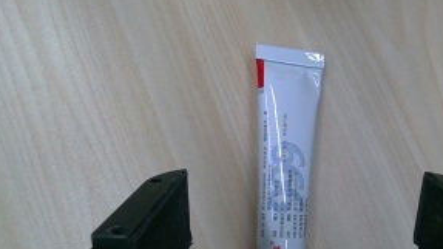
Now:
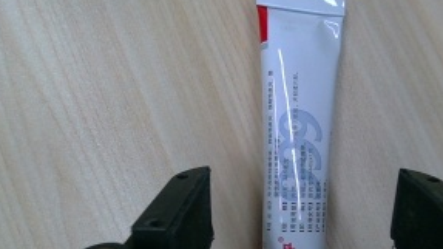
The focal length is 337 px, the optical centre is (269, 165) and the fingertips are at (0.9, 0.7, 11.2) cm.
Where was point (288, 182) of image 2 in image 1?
[278, 198]
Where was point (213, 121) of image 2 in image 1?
[218, 147]
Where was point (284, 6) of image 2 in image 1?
[277, 60]
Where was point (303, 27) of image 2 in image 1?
[291, 76]
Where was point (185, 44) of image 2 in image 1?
[197, 85]
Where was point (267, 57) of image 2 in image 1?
[263, 101]
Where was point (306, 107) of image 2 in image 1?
[293, 140]
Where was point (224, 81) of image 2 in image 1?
[228, 116]
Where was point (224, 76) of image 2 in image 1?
[228, 112]
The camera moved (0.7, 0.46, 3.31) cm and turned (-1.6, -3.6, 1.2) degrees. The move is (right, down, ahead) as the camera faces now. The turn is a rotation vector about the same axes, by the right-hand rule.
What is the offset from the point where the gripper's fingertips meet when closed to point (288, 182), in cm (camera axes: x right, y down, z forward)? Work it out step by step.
In image 1: (278, 198)
Lens distortion: small
With the camera's turn undone = (278, 198) rotated by (1.6, 3.6, -1.2) degrees = (300, 188)
Parallax in x = 300 − 288 = 12 px
Pixels from centre = 300 − 269 = 31 px
Depth = (focal length × move right − pixels from centre × move ahead) / parallax = (337 × 0.7 − 31 × 3.31) / 12 = (235.9 − 102.61) / 12 = 133.29 / 12 = 11.1 cm
Right of the camera = (x − centre x) × depth / focal length = (288 − 269) × 11.1 / 337 = 0.6 cm
Down from the camera = (y − centre y) × depth / focal length = (182 − 165) × 11.1 / 337 = 0.6 cm
Offset = (right, down, depth) − fingertips = (0.6, 0.6, 11.1) − (0.9, 0.7, 11.2) = (-0.3, -0.1, -0.1) cm
If I closed now, would that point be between the fingertips? yes
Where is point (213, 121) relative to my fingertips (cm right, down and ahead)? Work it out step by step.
In image 1: (218, 147)
Lens distortion: small
With the camera's turn undone = (218, 147) rotated by (1.6, 3.6, -1.2) degrees = (239, 139)
Parallax in x = 239 − 213 = 26 px
Pixels from centre = 239 − 269 = -30 px
Depth = (focal length × move right − pixels from centre × move ahead) / parallax = (337 × 0.7 − (-30) × 3.31) / 26 = (235.9 − (-99.3)) / 26 = 335.2 / 26 = 12.9 cm
Right of the camera = (x − centre x) × depth / focal length = (213 − 269) × 12.9 / 337 = -2.1 cm
Down from the camera = (y − centre y) × depth / focal length = (121 − 165) × 12.9 / 337 = -1.7 cm
Offset = (right, down, depth) − fingertips = (-2.1, -1.7, 12.9) − (0.9, 0.7, 11.2) = (-3.0, -2.4, 1.7) cm
If I closed now, would that point be between the fingertips? no
